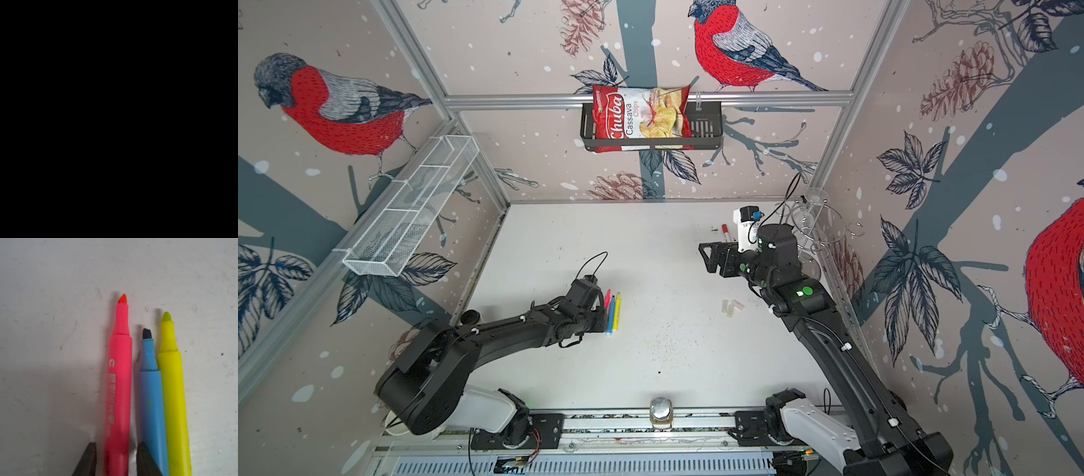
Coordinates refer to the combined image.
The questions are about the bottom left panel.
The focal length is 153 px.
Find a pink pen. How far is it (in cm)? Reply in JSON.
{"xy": [119, 383], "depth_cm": 9.0}
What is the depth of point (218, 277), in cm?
11.9
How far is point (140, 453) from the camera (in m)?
0.084
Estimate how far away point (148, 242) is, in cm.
11.0
